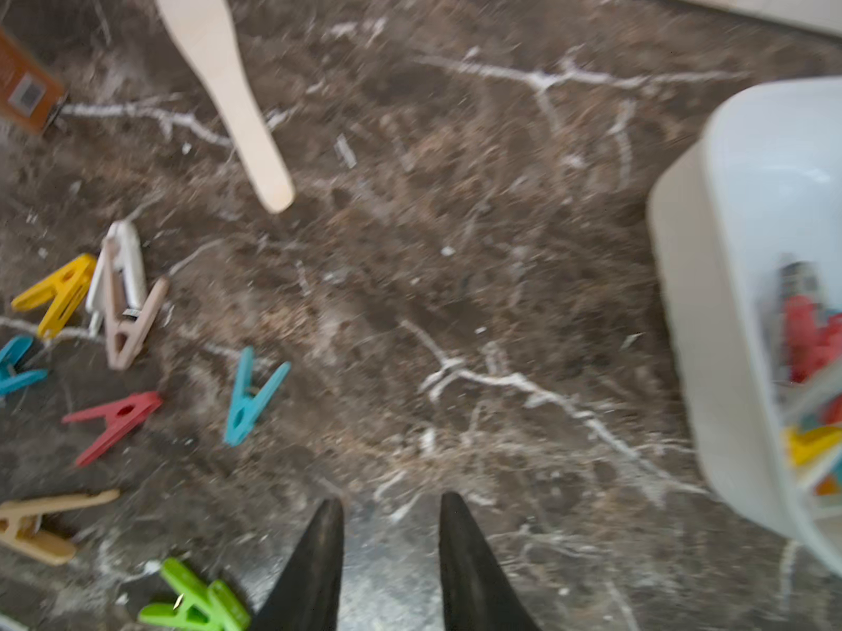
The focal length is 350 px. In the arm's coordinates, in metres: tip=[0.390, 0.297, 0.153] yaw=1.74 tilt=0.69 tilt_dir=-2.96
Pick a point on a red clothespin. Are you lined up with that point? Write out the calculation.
Red clothespin: pixel (127, 413)
Spot straight below the gripper: (393, 450)
Offset right in the picture ~ -0.170 m
Offset up in the picture ~ 0.021 m
Picture right, in the arm's axes = (cos(yaw), sin(yaw)) = (cos(1.74), sin(1.74)) = (-0.168, 0.986)
Picture up, in the arm's axes = (-sin(yaw), cos(yaw)) = (-0.986, -0.168)
Move = offset right * picture right + offset up * picture up = -0.170 * (-0.168, 0.986) + 0.021 * (-0.986, -0.168) = (0.008, -0.171) m
Goal = tip + move = (0.390, 0.297) + (0.008, -0.171) = (0.398, 0.126) m
Length of the move = sqrt(0.008**2 + (-0.171)**2) = 0.171 m
Lined up (within 0.02 m)? 0.171 >= 0.02, so no
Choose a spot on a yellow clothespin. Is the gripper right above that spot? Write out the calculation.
Yellow clothespin: pixel (63, 287)
Spot straight below the gripper: (393, 450)
Offset right in the picture ~ -0.219 m
Offset up in the picture ~ 0.096 m
Picture right, in the arm's axes = (cos(yaw), sin(yaw)) = (cos(1.74), sin(1.74)) = (-0.168, 0.986)
Picture up, in the arm's axes = (-sin(yaw), cos(yaw)) = (-0.986, -0.168)
Move = offset right * picture right + offset up * picture up = -0.219 * (-0.168, 0.986) + 0.096 * (-0.986, -0.168) = (-0.058, -0.232) m
Goal = tip + move = (0.390, 0.297) + (-0.058, -0.232) = (0.332, 0.065) m
Length of the move = sqrt((-0.058)**2 + (-0.232)**2) = 0.239 m
Lined up (within 0.02 m)? 0.239 >= 0.02, so no
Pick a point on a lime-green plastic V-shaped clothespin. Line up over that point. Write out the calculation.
Lime-green plastic V-shaped clothespin: pixel (208, 608)
Spot straight below the gripper: (393, 450)
Offset right in the picture ~ -0.107 m
Offset up in the picture ~ -0.080 m
Picture right, in the arm's axes = (cos(yaw), sin(yaw)) = (cos(1.74), sin(1.74)) = (-0.168, 0.986)
Picture up, in the arm's axes = (-sin(yaw), cos(yaw)) = (-0.986, -0.168)
Move = offset right * picture right + offset up * picture up = -0.107 * (-0.168, 0.986) + (-0.080) * (-0.986, -0.168) = (0.097, -0.092) m
Goal = tip + move = (0.390, 0.297) + (0.097, -0.092) = (0.487, 0.205) m
Length of the move = sqrt(0.097**2 + (-0.092)**2) = 0.134 m
Lined up before moving (within 0.02 m)? 0.134 >= 0.02, so no
